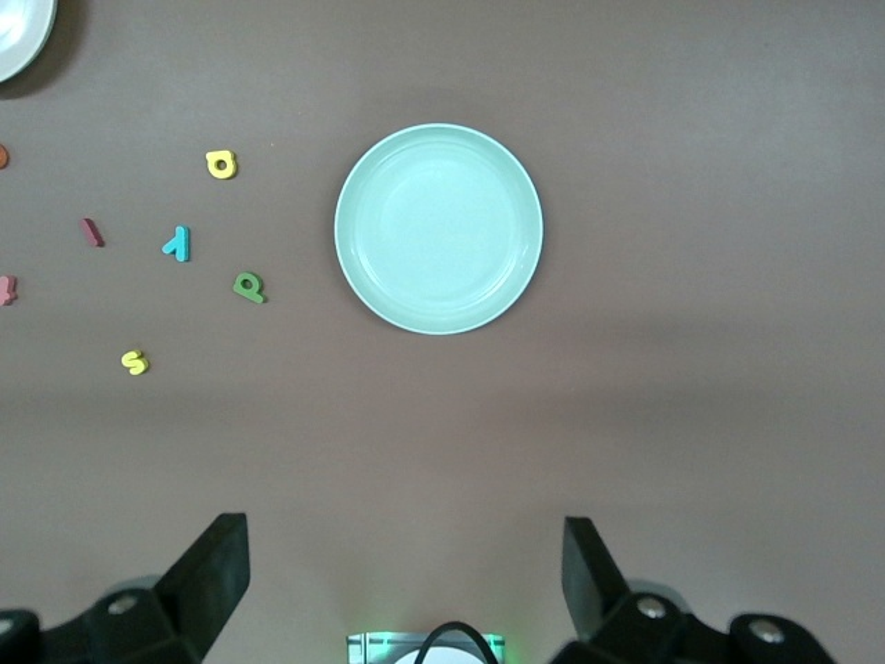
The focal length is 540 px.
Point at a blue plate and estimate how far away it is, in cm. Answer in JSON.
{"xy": [437, 215], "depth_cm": 52.6}
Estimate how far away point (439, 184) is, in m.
0.518
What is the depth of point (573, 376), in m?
0.577
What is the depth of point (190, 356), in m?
0.567
